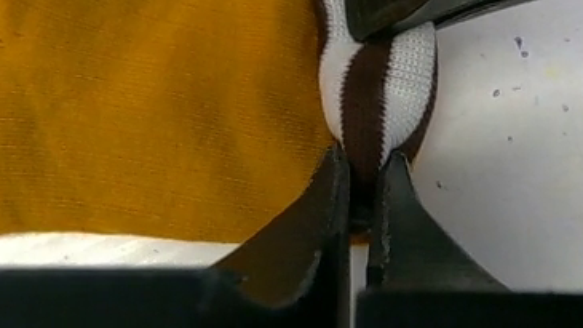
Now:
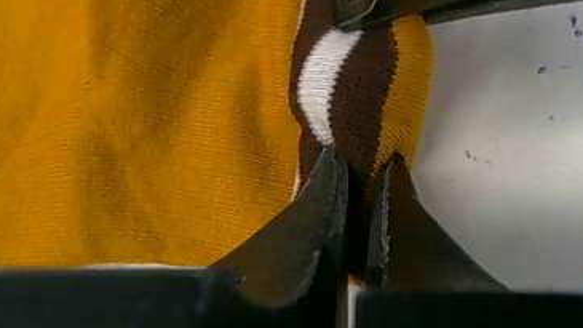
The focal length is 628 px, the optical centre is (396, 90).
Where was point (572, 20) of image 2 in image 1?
[518, 42]
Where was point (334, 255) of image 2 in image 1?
on the gripper
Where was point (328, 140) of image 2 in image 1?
moved
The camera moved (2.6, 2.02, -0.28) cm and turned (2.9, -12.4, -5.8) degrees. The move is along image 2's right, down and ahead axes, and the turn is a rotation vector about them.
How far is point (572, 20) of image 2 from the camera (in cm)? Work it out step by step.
Same point in image 1: (518, 42)
Lens distortion: small
With the camera's turn undone = (518, 42) rotated by (-2.9, 12.4, 5.8) degrees = (670, 92)
Shift in x = 670 − 572 = 98 px
Pixels from centre = 670 − 396 = 274 px
Depth = (focal length × move right − pixels from centre × move ahead) ÷ shift = (628 × 2.6 − 274 × (-0.28)) ÷ 98 = (1632.8 − (-76.72)) ÷ 98 = 1709.52 ÷ 98 = 17.4 cm
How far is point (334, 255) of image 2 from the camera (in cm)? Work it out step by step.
Same point in image 1: it moves with the camera, so can't triangulate
Depth by eye ≈ 8.6 cm
